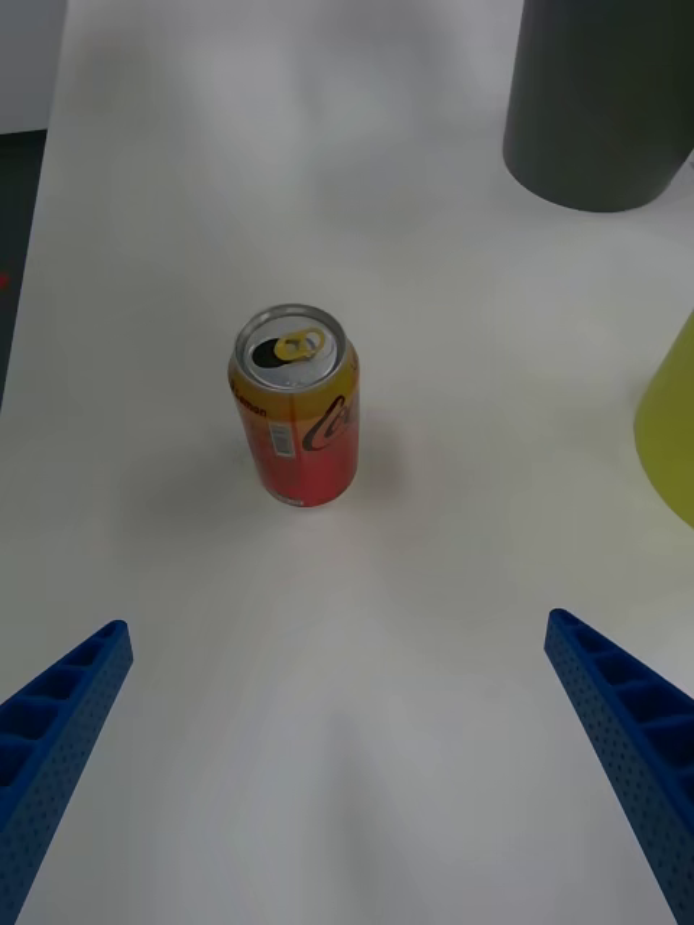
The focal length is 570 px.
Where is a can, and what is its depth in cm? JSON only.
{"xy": [297, 406], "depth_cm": 26.9}
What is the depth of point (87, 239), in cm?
48.5
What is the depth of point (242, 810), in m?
0.28
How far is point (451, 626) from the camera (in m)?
0.33
